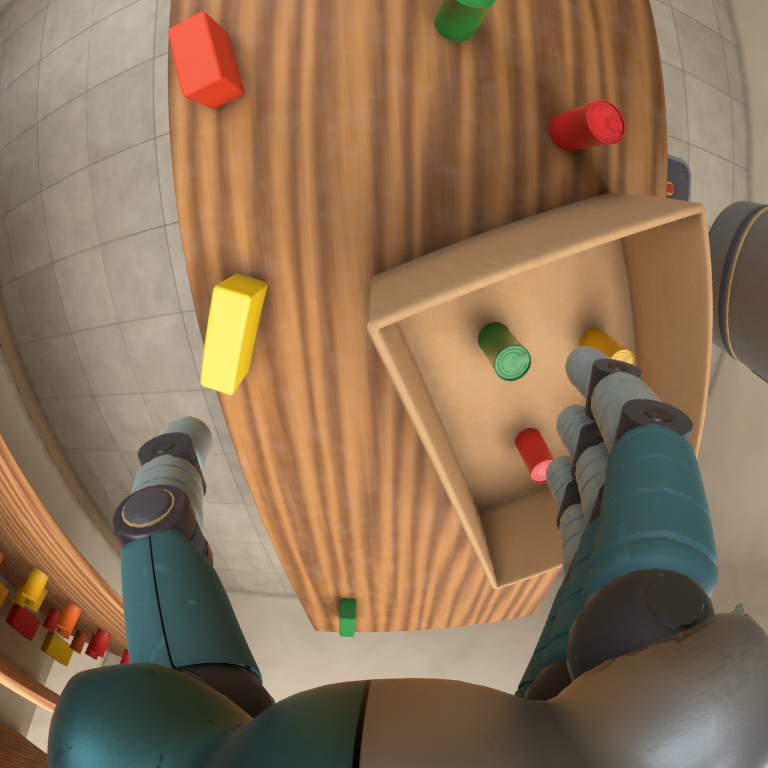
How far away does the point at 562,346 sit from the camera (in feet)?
1.94

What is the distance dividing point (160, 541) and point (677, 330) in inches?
25.09

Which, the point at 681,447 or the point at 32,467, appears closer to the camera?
the point at 681,447

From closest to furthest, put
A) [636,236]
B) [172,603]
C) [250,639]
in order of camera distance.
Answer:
[172,603] < [636,236] < [250,639]

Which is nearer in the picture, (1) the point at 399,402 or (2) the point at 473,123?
(2) the point at 473,123

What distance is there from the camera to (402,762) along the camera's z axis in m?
0.02

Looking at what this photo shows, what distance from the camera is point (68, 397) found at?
147.5 centimetres

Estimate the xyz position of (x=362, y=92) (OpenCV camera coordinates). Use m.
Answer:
(-0.031, -0.420, 0.404)

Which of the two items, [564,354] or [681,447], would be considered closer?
[681,447]

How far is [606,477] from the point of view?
9.3 centimetres

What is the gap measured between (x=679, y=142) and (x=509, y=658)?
292.9cm

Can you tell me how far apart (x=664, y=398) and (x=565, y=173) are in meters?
0.43

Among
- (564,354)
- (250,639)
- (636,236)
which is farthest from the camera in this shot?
(250,639)

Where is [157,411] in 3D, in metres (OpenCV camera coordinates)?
(-1.095, 0.133, 1.514)

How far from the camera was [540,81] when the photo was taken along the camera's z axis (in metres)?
0.38

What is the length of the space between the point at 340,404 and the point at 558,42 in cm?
74.6

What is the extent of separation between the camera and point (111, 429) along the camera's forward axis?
157.2 centimetres

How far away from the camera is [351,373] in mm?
624

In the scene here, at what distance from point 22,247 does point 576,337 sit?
2.27 m

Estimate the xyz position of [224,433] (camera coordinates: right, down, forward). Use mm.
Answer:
(-745, 231, 1572)

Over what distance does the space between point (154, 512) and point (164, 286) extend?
4.735ft

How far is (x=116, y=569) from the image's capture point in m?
2.04

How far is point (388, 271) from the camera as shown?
0.53 meters
